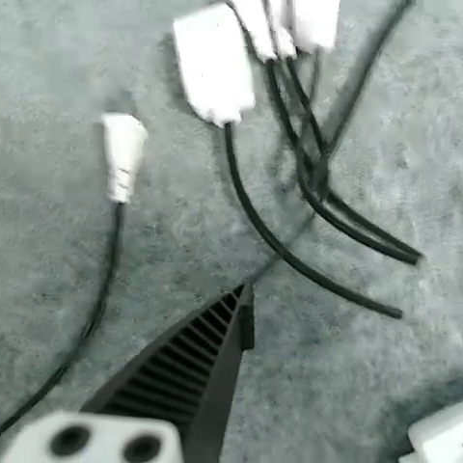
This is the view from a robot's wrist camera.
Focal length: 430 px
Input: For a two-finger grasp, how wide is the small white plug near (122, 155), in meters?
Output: ~0.018 meters
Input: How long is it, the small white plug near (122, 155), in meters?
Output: ~0.036 meters
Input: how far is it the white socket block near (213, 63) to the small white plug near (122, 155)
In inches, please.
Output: ~2.3 inches
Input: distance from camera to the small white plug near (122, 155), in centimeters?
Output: ~19.7 centimeters
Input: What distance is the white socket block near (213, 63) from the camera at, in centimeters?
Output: ~19.9 centimeters
